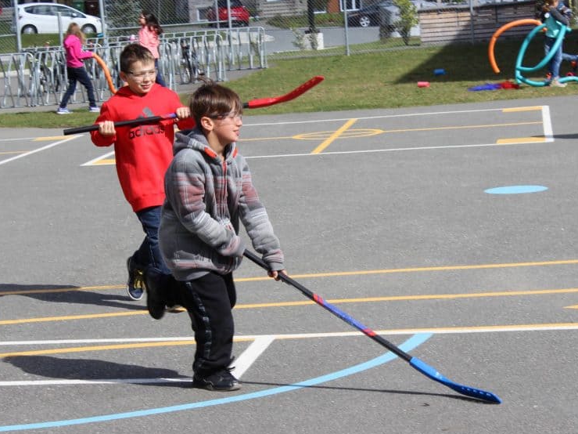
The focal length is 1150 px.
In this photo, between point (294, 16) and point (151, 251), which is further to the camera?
point (294, 16)

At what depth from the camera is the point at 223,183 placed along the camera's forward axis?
577 centimetres

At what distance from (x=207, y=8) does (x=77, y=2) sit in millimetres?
16647

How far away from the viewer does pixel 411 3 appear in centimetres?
3254

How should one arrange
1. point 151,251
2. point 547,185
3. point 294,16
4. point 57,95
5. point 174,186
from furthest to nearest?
point 294,16, point 57,95, point 547,185, point 151,251, point 174,186

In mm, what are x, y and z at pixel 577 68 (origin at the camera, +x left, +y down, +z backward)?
(-5946, -3055, -23482)

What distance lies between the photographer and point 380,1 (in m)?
33.3

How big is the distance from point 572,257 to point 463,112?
10198 millimetres

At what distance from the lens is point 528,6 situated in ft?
99.3

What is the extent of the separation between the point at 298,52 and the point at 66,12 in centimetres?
1356

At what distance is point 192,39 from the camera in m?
27.7

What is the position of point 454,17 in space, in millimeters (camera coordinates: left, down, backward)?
(-4491, -5419, -31138)

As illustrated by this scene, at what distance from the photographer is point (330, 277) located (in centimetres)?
844

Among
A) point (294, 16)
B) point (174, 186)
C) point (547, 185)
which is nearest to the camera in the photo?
point (174, 186)

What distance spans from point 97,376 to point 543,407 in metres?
2.48

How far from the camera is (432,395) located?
563 cm

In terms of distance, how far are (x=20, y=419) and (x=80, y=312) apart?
2.31 m

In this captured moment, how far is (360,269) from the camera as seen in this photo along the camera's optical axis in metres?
8.62

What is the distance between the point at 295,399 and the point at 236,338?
1295mm

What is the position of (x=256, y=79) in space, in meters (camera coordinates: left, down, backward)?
(0.75, -3.20, -26.85)

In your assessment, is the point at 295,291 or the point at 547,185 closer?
the point at 295,291

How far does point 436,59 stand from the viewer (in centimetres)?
2762

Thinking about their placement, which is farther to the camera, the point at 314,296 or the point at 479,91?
the point at 479,91
